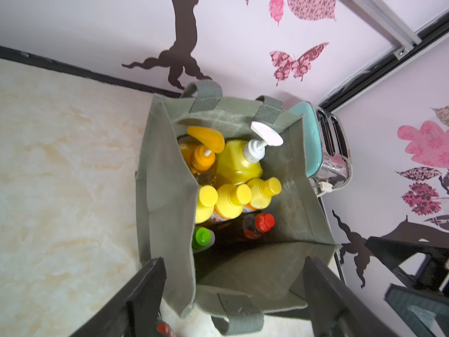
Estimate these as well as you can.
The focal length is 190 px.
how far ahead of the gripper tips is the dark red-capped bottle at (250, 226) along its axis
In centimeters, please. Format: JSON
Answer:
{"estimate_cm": 20.0}
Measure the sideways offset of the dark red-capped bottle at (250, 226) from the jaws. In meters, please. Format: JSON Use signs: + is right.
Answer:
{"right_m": 0.033}
